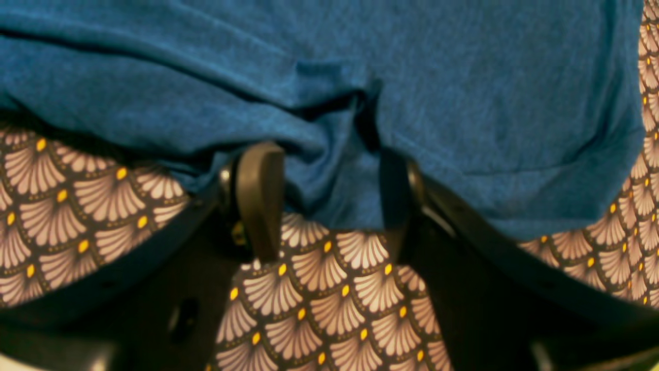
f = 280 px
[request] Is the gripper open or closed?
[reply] Open
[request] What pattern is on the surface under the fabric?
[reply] It has rows of pale fan or scallop shapes on a dark background, with small yellow dots.
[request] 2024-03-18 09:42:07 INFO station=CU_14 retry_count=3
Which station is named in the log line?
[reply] CU_14
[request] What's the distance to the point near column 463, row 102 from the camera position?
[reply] 176 mm
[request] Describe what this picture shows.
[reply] A rumpled blue cloth lies on a surface with a scalloped fan pattern, with the dark, blurry fingers of a gripper in front of it.
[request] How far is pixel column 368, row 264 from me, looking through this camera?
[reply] 167 mm
